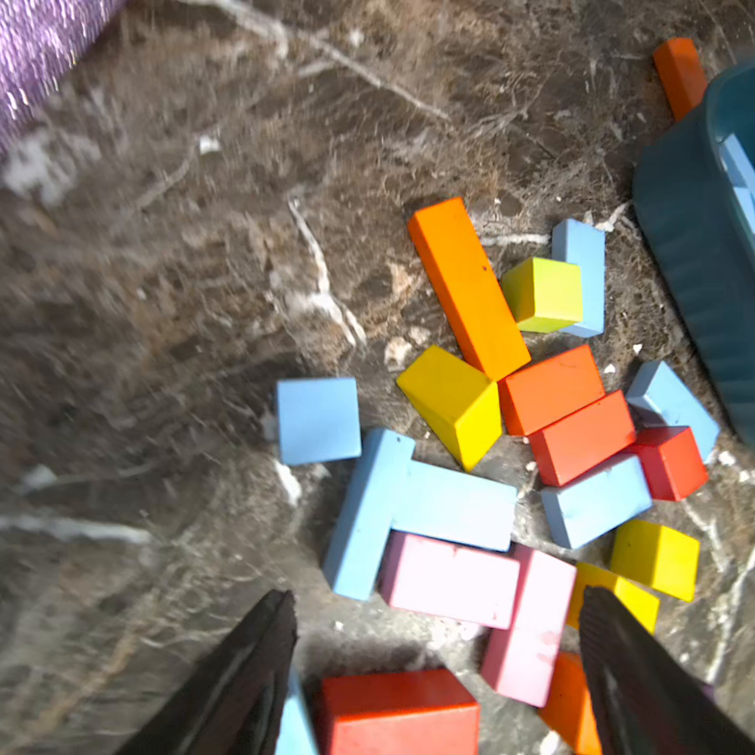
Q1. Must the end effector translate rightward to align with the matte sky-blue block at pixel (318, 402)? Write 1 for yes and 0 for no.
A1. 0

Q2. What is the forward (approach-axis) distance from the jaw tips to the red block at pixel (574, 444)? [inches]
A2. Approximately 4.7 in.

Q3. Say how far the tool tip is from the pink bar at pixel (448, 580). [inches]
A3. Approximately 3.9 in.

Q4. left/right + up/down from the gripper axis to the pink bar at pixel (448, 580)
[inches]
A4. 0.3 in right, 2.9 in down.

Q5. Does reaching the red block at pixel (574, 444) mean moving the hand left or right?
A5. Right.

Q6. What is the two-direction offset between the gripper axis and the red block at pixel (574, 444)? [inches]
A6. 3.0 in right, 1.8 in down.

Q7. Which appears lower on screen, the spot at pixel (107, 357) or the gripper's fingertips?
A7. The gripper's fingertips.

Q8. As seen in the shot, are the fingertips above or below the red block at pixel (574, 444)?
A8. Below.

